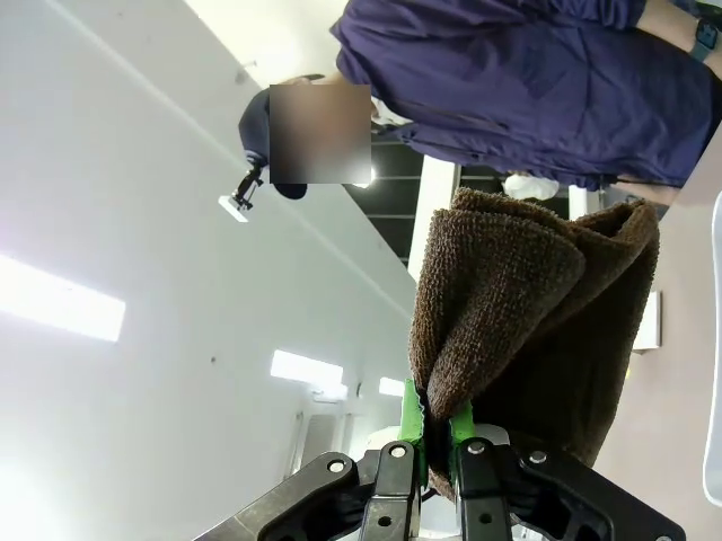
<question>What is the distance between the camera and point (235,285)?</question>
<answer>Approximately 225 cm</answer>
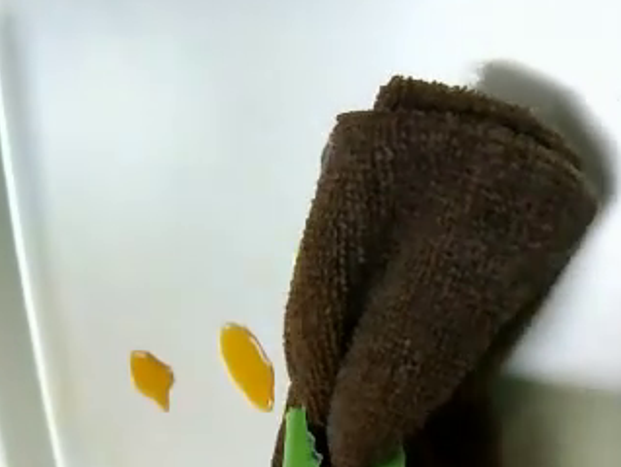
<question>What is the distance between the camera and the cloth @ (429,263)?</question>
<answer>Approximately 12 cm</answer>
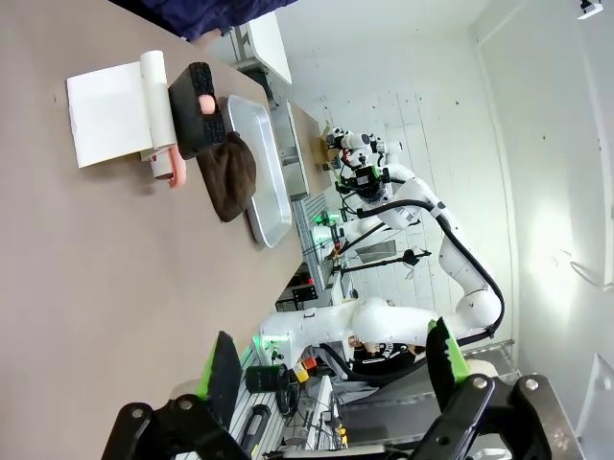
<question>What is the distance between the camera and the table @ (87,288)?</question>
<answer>Approximately 29 cm</answer>
